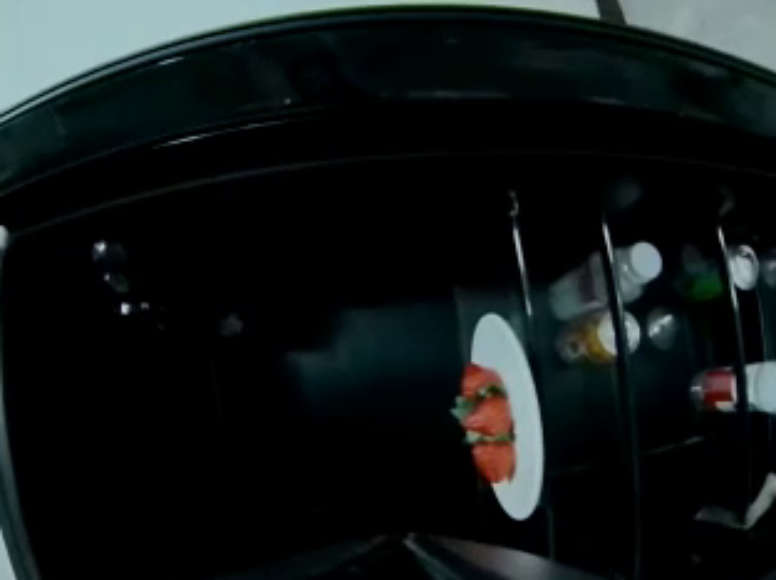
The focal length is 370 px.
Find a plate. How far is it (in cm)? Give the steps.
Location: (497, 348)
Endpoints: (494, 316), (528, 517)
Apparent size = sqrt((528 - 494)^2 + (517 - 316)^2) = 204 px
Physical size: about 15.3 cm
Distance from the camera = focal length * physical size / apparent size = 370 * 15.3 / 204 = 27.8 cm
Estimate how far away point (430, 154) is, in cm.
19.9
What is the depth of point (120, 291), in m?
0.232
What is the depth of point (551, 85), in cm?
16.0
